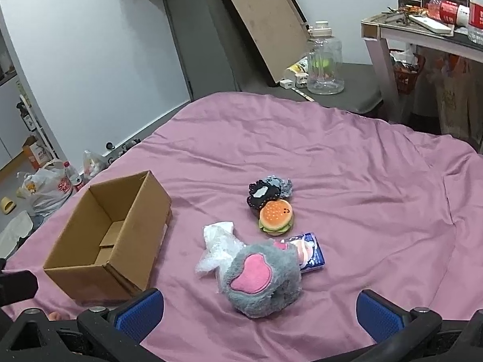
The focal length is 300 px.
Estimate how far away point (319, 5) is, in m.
0.963
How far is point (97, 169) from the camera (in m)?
1.399
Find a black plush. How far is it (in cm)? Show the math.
Pixel: (258, 204)
Edge pixels: (247, 202), (274, 185)
Span in pixels = sqrt((274 - 247)^2 + (202 - 185)^2) = 32 px
Actual span: about 4.9 cm
Distance = focal length * actual span / span in pixels = 300 * 4.9 / 32 = 45.9 cm
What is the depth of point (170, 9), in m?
1.435
